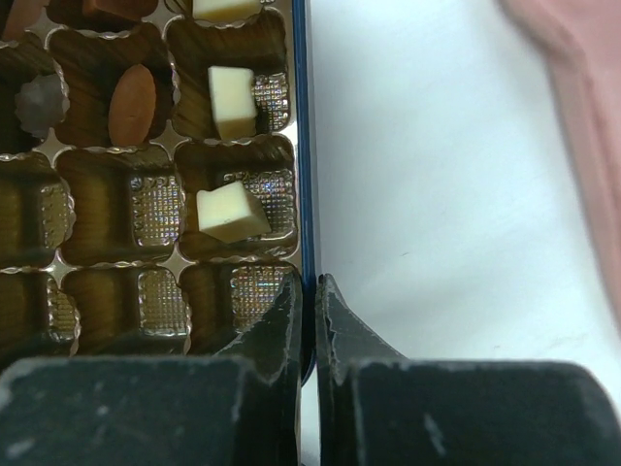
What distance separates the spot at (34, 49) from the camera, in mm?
about 169 mm
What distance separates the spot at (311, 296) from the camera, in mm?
about 120 mm
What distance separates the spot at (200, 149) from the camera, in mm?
about 169 mm
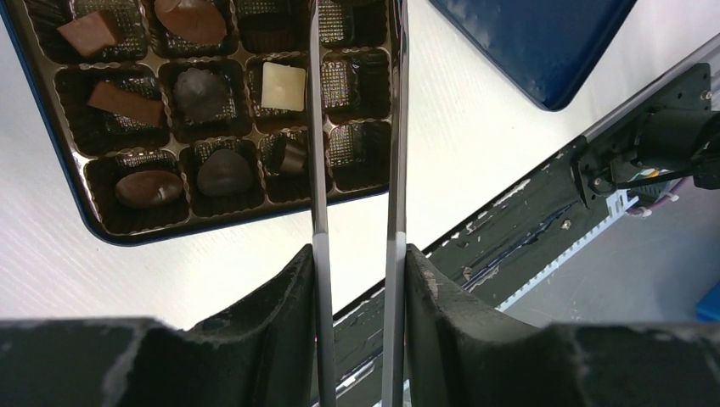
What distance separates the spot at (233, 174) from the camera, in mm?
about 233 mm
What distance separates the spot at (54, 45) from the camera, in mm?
about 167 mm
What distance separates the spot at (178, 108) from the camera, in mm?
about 211 mm
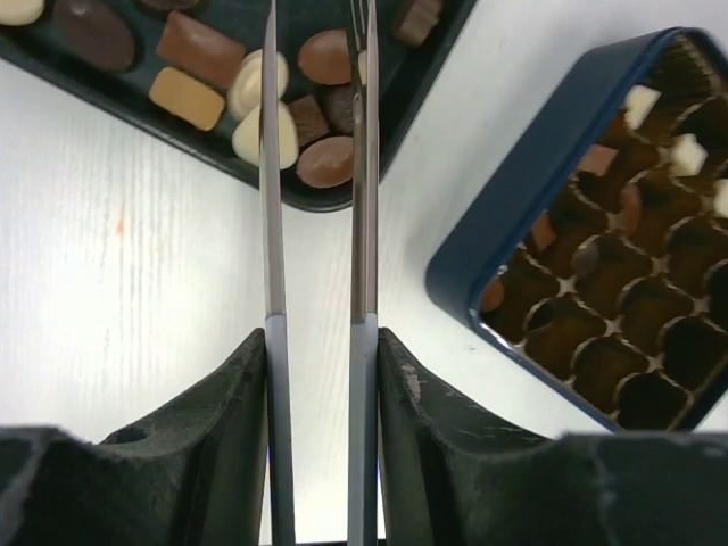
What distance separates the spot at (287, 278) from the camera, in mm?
about 276 mm
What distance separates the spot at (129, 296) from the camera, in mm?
about 255 mm
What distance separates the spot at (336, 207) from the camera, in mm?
about 251 mm
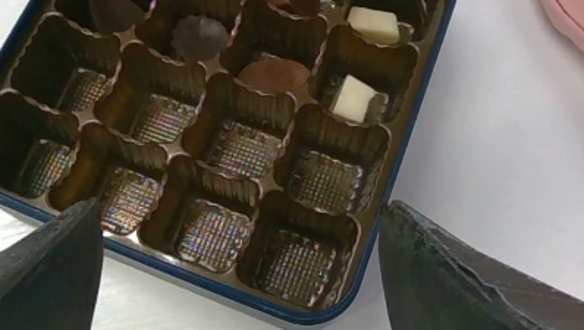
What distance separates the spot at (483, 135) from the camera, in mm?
about 332 mm
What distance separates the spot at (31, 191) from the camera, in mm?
about 300 mm
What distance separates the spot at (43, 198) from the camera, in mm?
about 259 mm
